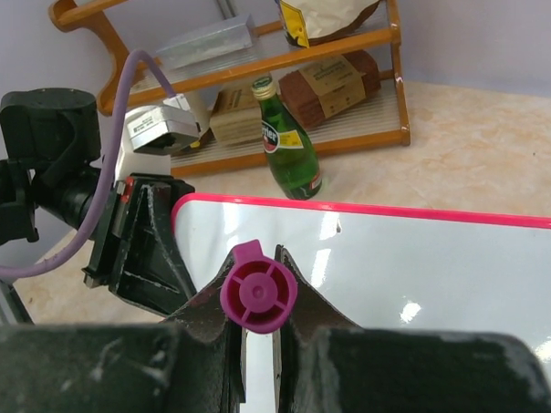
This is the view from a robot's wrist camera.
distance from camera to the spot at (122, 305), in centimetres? 51.8
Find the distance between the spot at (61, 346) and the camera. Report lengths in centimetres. 3.6
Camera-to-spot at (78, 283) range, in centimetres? 57.9
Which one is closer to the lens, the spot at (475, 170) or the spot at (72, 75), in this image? spot at (475, 170)
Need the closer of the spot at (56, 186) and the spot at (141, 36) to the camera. spot at (56, 186)
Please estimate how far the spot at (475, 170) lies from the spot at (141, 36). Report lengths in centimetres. 64.8
